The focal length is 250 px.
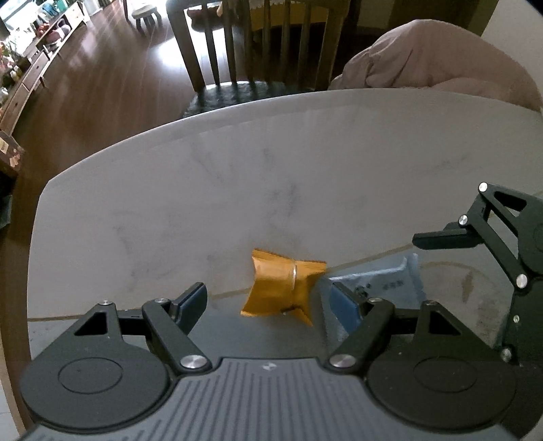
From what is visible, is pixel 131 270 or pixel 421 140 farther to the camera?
pixel 421 140

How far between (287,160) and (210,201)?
77 mm

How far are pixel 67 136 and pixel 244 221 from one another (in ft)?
5.861

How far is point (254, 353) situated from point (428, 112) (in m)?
0.320

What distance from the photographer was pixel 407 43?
1.185ft

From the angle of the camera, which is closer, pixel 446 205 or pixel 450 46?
pixel 446 205

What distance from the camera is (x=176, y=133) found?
23.7cm

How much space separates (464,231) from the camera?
135 mm

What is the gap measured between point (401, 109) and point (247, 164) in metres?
0.192

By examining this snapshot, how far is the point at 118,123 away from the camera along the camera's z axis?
1.226m

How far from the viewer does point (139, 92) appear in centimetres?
130.7

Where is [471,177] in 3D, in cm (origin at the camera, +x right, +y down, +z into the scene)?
(23.0, -5.4, 21.7)

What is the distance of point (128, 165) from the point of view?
22.7 cm

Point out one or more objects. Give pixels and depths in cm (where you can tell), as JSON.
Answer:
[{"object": "dark wooden chair", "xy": [238, 51]}, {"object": "orange snack packet", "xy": [283, 287], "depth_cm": 16.6}, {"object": "table", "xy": [210, 176], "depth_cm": 21.9}]

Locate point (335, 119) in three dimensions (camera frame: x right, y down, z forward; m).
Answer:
(0.067, -0.108, 0.238)

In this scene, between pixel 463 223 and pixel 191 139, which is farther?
pixel 191 139

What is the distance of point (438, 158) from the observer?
0.735 ft

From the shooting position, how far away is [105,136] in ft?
3.935
